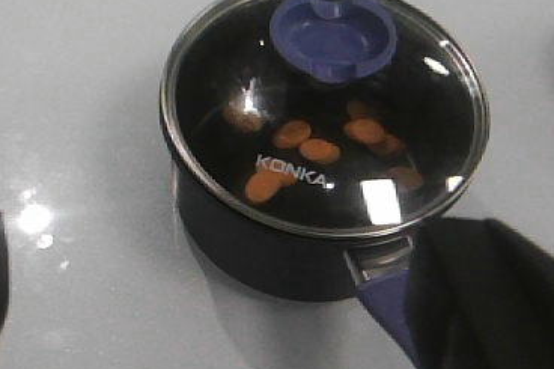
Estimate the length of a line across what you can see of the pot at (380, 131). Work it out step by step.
True size: about 15.9 cm
Opposite edges: (159, 92), (460, 195)
Size in pixels = sqrt((460 - 159)^2 + (195 - 92)^2) = 318 px
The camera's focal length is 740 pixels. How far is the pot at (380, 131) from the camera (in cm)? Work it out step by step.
Depth = focal length * true size / size in pixels = 740 * 15.9 / 318 = 37.0 cm
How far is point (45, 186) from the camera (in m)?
0.46
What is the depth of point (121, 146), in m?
0.48
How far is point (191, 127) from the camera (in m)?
0.38
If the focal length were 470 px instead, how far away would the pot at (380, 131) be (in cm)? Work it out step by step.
Depth = focal length * true size / size in pixels = 470 * 15.9 / 318 = 23.5 cm
